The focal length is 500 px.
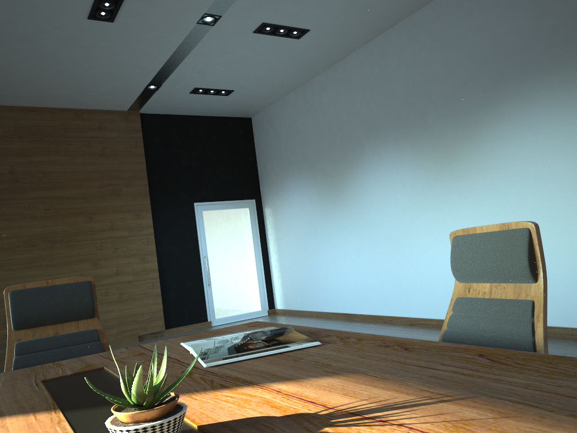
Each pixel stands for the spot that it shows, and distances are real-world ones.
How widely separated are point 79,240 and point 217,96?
3.09 metres

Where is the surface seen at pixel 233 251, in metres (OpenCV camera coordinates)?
(-0.99, 0.22, 9.00)

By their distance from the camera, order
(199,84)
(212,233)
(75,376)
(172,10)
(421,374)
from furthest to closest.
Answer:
(212,233) > (199,84) > (172,10) > (75,376) > (421,374)

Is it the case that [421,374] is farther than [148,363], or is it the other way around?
[148,363]

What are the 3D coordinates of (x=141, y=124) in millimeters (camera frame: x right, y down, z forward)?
(-2443, -1908, 8308)

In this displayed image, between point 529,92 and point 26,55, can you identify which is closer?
point 529,92

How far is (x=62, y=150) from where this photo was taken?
24.7 ft

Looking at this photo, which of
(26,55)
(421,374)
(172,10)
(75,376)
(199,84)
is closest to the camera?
(421,374)

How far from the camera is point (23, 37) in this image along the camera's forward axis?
17.3 ft

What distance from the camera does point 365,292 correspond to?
707 cm

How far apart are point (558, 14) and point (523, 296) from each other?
3.91 m

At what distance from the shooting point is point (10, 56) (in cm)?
567

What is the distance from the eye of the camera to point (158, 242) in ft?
27.2

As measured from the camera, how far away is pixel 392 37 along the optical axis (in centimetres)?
618

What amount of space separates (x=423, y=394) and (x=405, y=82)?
564cm

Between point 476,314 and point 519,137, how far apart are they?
3676 mm

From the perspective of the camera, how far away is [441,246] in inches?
230

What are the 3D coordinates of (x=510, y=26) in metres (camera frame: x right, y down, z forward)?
(2.16, -2.07, 4.86)

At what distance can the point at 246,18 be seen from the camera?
549cm

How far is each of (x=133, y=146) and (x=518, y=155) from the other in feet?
19.0

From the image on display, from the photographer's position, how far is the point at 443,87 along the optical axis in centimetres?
560

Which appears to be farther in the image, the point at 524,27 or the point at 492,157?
the point at 492,157

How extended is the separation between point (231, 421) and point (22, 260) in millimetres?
7168
